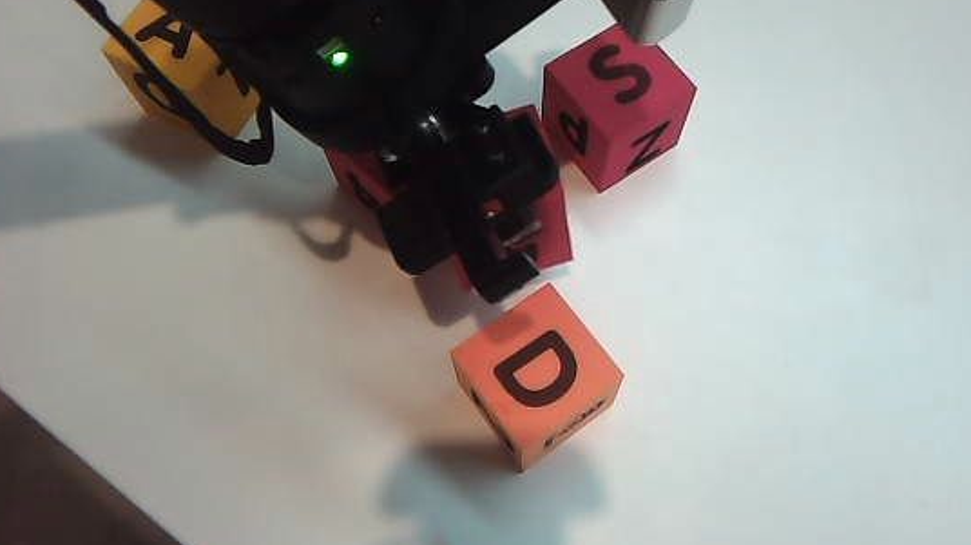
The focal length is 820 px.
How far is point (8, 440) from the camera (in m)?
1.10
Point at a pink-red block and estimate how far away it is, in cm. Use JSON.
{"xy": [618, 98], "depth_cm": 37.3}
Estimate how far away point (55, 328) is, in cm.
38.2
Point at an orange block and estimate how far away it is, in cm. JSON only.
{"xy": [537, 372], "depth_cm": 32.8}
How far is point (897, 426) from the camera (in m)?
0.37
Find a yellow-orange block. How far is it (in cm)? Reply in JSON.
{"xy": [183, 55], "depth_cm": 37.6}
